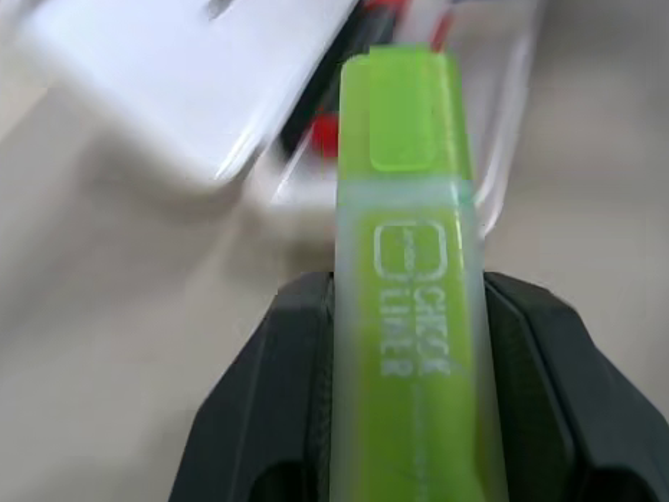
Range to the surface at x=287, y=357? Answer in a sentence. From the viewpoint of this photo, the surface at x=287, y=357 is 7.1 centimeters away.
Give an estimate of the distance between the surface at x=343, y=156 and the surface at x=403, y=353. Answer in a sentence. The Euclidean distance from the surface at x=343, y=156 to the surface at x=403, y=353 measures 3.8 centimeters.
If you measured from the camera, would the surface at x=343, y=156 or the surface at x=315, y=368 be closer? Answer in a sentence. Between the surface at x=343, y=156 and the surface at x=315, y=368, the one closer to the camera is the surface at x=315, y=368.
Please verify whether the lens is less than 3 centimeters from the surface at x=292, y=353. no
Could you tell me how far apart the surface at x=292, y=353 and the surface at x=315, y=368 really are? Answer in a sentence. Between the surface at x=292, y=353 and the surface at x=315, y=368, the distance is 0.4 centimeters.
Find the distance between the surface at x=383, y=400 and the surface at x=287, y=357. Answer in a sentence. From the surface at x=383, y=400 to the surface at x=287, y=357 it is 1.5 centimeters.
What is the depth value of the surface at x=383, y=400? Answer in a sentence. Measured from the camera, the surface at x=383, y=400 is 7.5 centimeters away.
Find out if the surface at x=403, y=353 is farther than 17 centimeters from the camera no
